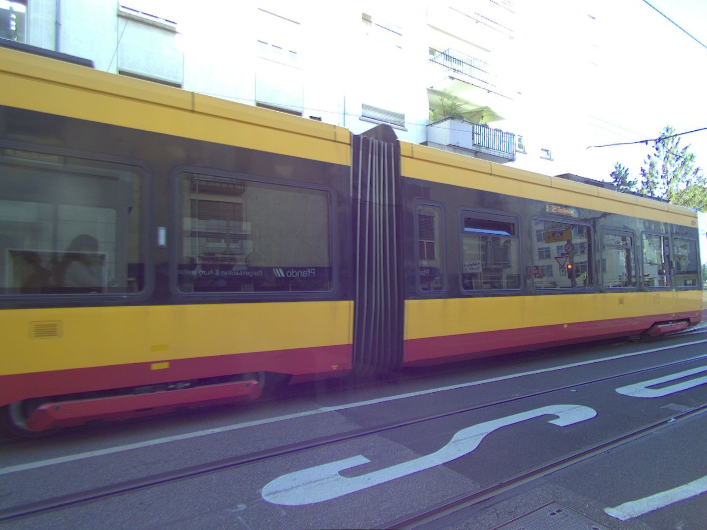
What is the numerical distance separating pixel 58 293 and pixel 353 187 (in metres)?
3.30

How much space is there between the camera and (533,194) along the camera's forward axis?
24.8 feet

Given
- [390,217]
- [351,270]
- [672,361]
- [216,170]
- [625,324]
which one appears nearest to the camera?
[216,170]

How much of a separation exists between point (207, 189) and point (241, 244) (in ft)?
2.08

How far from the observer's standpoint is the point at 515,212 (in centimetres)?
719

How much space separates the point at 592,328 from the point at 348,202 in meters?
5.99

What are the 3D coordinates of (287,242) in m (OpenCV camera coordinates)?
(-1.12, -0.37, 7.43)

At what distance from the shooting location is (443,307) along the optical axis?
6196mm

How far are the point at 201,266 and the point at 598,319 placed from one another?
309 inches

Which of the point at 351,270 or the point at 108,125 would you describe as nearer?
the point at 108,125

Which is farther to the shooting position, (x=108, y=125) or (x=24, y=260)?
(x=108, y=125)

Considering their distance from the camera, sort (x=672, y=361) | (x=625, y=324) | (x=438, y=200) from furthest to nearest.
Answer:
(x=625, y=324) > (x=672, y=361) > (x=438, y=200)

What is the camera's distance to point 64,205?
12.4ft

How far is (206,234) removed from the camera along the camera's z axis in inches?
173

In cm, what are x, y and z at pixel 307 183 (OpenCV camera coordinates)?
(-54, -92, 511)

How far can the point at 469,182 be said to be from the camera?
6.63 metres

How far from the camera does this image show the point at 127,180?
594cm

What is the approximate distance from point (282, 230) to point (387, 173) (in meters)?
2.43

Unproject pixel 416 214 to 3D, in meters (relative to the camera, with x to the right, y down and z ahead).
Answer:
(0.89, -0.68, 6.11)

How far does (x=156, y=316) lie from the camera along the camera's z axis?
4120 millimetres

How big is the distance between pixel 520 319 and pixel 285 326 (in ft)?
14.1

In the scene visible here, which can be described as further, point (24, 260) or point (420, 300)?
point (420, 300)

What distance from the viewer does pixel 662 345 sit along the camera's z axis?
364 inches
